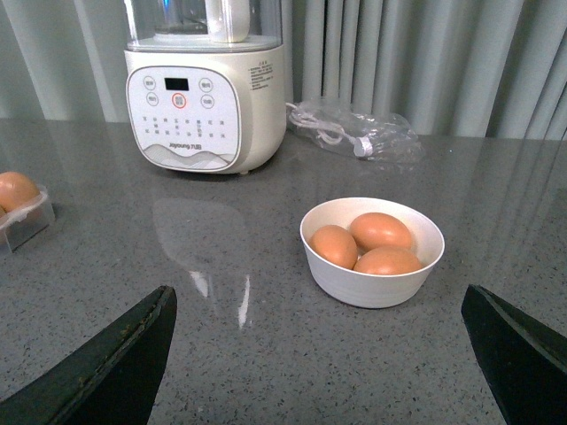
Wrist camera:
The spot at pixel (245, 316) appears at a camera distance of 28cm.
Taking depth into account, the spot at pixel (135, 232) and the spot at pixel (258, 266) are 15cm apart.
The photo places the spot at pixel (42, 193) at a depth of 39cm.
Compared with the spot at pixel (135, 232), the spot at pixel (532, 198) is farther from the lens by 7cm.
The camera depth at the spot at pixel (435, 411) is 21cm.
The 3D distance between the spot at pixel (435, 411) and the spot at pixel (532, 198) comes to 36cm.
Between the spot at pixel (42, 193) and the spot at pixel (245, 316), the distance is 28cm.
The range from the camera to the spot at pixel (258, 266) is 33cm.
